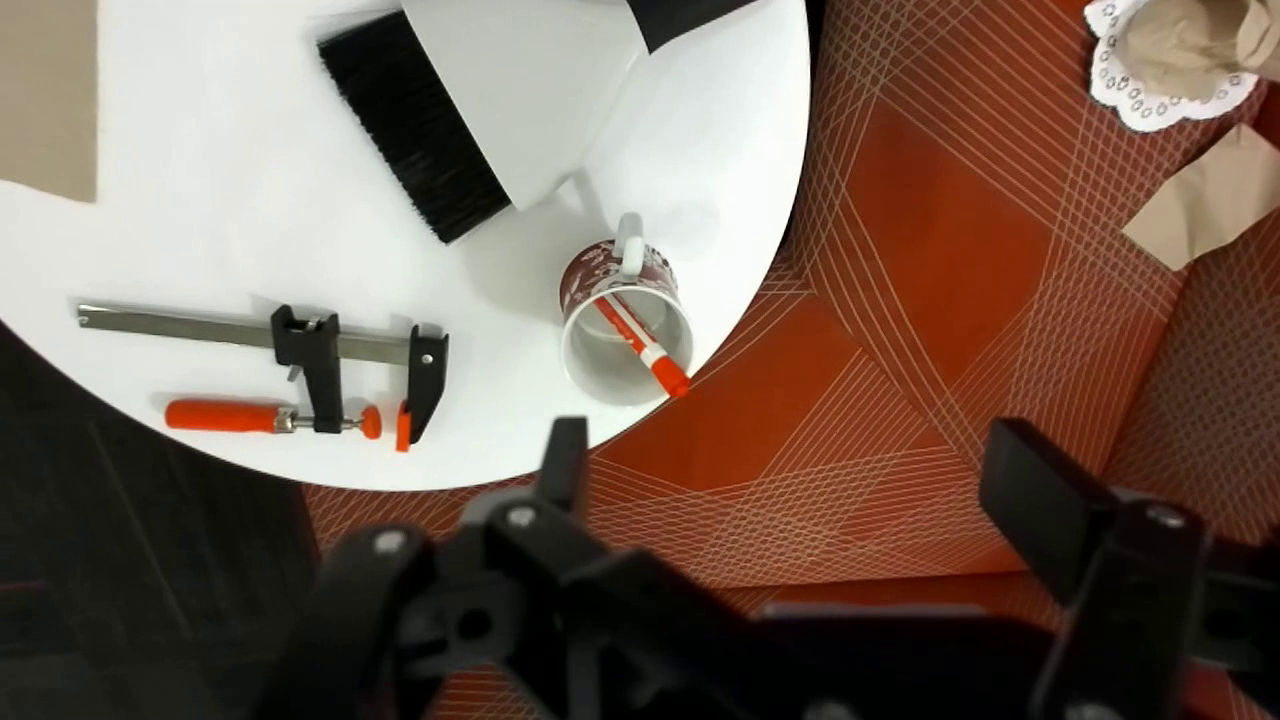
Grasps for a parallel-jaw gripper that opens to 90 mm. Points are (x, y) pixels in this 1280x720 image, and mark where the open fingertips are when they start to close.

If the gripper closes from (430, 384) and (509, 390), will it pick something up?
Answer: No

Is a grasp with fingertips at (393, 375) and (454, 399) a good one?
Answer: Yes

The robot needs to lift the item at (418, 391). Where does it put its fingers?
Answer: [[394, 378], [457, 389]]

